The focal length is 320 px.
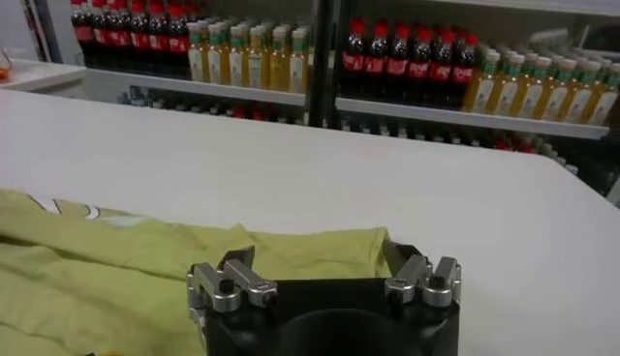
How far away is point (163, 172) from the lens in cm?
45.3

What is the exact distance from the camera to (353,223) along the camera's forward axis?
0.385 meters

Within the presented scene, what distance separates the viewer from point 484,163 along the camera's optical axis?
560mm

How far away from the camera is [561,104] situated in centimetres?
101.7

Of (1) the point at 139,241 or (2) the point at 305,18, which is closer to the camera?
(1) the point at 139,241

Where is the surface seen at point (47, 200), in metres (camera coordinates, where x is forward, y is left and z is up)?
(0.371, 0.309, -0.022)

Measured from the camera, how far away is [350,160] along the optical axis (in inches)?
20.97

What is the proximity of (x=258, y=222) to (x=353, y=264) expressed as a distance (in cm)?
12.3

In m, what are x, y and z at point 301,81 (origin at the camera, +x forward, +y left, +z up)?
(1.097, 0.040, 0.342)

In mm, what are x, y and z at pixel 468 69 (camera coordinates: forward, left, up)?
(1011, -491, 357)

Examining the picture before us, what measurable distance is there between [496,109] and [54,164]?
1159mm

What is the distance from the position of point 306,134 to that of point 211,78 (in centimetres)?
69.5

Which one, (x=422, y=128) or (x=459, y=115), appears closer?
(x=459, y=115)

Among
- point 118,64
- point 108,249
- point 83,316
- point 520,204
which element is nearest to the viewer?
point 83,316

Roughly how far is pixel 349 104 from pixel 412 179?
637mm

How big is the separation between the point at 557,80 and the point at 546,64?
0.070 m

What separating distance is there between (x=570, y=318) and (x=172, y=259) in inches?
14.60

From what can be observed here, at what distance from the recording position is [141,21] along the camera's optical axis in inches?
42.98

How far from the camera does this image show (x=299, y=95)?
3.595 ft

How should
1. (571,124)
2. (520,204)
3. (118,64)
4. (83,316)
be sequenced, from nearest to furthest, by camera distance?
(83,316)
(520,204)
(571,124)
(118,64)

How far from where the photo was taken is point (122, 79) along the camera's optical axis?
1163 mm

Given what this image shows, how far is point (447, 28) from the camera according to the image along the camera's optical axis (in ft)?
3.665

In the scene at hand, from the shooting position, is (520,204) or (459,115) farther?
(459,115)
